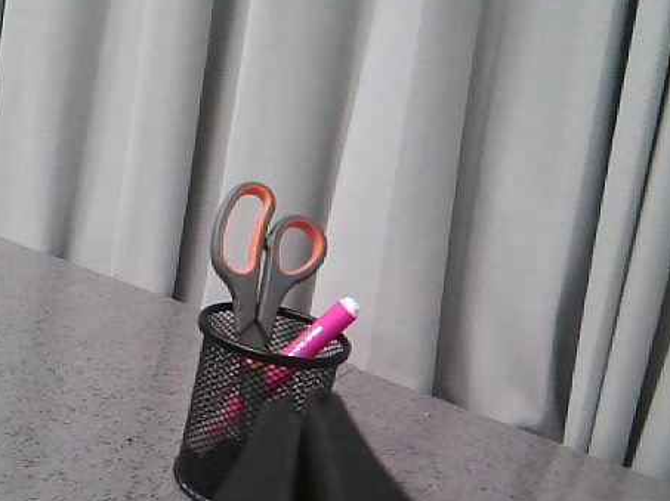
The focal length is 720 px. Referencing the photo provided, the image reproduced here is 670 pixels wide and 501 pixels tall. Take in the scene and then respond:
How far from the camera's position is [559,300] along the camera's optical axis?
2.110ft

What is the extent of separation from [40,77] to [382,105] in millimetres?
388

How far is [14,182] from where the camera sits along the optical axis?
2.663 feet

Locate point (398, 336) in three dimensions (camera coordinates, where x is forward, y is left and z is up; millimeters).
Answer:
(665, -58, -79)

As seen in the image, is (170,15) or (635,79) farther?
(170,15)

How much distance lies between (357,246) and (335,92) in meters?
0.15

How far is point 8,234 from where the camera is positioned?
2.704ft

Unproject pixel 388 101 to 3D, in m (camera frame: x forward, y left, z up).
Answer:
(0.644, -0.047, 0.132)

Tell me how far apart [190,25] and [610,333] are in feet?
1.58

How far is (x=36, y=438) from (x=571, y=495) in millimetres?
361

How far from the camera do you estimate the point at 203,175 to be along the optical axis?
757 mm

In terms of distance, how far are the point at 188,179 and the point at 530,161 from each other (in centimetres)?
34.1

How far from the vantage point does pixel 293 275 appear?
0.47 meters

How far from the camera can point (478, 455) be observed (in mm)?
549

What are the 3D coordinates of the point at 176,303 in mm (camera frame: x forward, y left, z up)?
(735, 162, -55)

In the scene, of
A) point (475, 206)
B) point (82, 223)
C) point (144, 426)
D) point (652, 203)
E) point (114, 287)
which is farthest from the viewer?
point (82, 223)

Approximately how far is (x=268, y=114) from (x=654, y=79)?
33.2cm

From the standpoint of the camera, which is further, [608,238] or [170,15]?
[170,15]

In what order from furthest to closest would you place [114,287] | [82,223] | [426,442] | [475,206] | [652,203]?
[82,223], [114,287], [475,206], [652,203], [426,442]

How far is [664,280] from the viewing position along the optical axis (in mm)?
606

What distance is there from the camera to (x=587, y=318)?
2.043 feet

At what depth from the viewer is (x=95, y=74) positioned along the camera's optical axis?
804 millimetres

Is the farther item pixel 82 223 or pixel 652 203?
pixel 82 223
